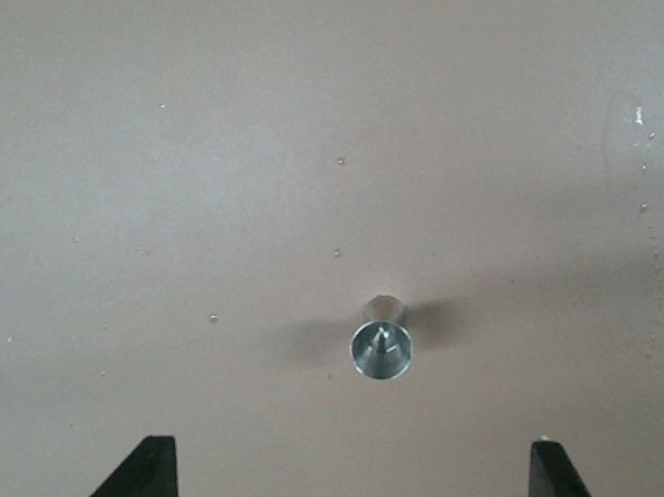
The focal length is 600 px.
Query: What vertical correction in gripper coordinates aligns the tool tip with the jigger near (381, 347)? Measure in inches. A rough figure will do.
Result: 2 inches down.
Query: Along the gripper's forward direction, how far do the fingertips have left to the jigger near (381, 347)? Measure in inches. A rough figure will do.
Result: 12 inches.
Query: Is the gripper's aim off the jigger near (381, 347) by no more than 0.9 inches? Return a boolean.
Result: False
